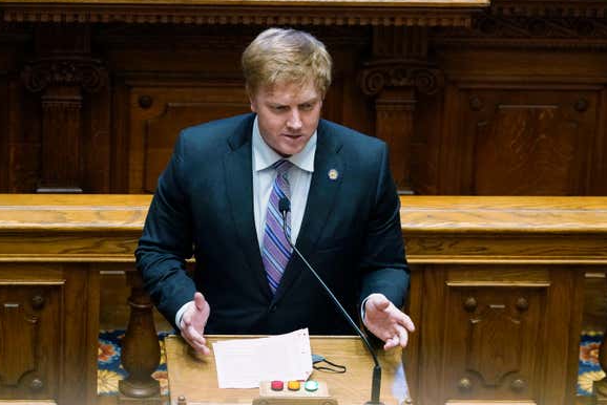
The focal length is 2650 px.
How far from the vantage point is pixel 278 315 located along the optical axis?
6.09 metres

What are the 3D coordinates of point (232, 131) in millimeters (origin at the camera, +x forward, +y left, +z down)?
(6176, 165, -165)

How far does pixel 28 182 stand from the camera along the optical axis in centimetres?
1123

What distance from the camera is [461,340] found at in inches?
288

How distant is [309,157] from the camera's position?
6070mm

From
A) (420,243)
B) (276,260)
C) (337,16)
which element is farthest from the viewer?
(337,16)

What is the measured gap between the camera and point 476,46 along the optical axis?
11.5 metres

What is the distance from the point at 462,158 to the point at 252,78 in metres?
6.00

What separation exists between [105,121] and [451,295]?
419 cm

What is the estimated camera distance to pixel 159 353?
7257 millimetres

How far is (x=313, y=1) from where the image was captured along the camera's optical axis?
10435 mm

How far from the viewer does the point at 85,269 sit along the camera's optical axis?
7.04 meters

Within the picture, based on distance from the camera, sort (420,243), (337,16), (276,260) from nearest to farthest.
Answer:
(276,260), (420,243), (337,16)

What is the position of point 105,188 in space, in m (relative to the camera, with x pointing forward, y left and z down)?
(11.32, 0.85, -0.06)

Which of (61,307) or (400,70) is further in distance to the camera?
(400,70)

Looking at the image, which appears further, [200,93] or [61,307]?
[200,93]

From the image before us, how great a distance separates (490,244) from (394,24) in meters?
3.55

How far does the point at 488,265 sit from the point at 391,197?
109 centimetres

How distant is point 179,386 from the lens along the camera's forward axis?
506 cm

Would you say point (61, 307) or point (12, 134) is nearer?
point (61, 307)

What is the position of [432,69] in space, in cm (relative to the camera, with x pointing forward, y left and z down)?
(1121, -54, -56)

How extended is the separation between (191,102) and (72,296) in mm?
4276

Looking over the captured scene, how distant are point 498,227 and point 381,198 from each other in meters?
1.04
